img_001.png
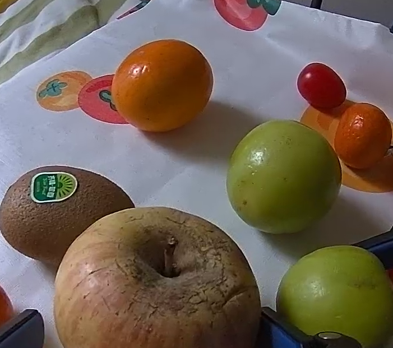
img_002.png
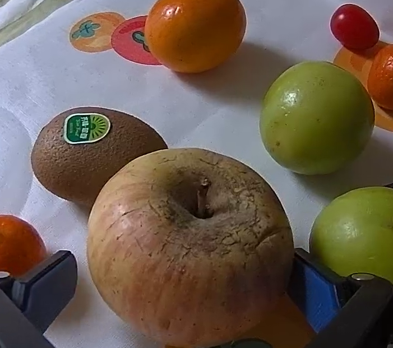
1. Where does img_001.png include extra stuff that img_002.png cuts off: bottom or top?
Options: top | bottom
top
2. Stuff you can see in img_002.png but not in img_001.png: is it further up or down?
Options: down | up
down
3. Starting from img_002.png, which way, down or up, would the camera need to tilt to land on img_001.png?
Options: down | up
up
